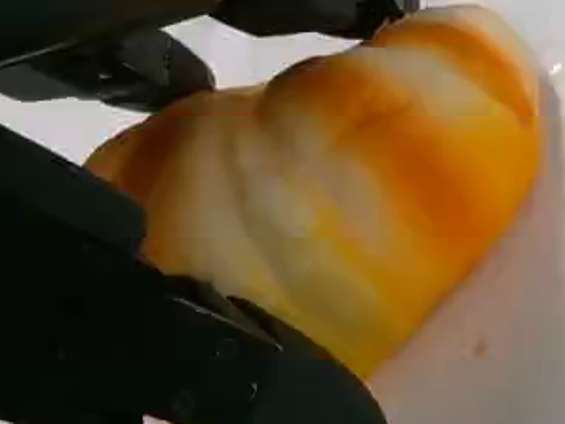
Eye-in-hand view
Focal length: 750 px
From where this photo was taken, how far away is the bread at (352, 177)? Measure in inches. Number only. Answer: 4.9
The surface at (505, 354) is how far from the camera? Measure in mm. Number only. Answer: 127
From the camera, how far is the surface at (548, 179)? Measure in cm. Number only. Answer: 14.4
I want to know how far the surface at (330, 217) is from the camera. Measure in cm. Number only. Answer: 12.2
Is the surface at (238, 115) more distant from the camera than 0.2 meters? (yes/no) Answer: No
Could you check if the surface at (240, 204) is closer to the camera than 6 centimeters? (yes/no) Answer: No
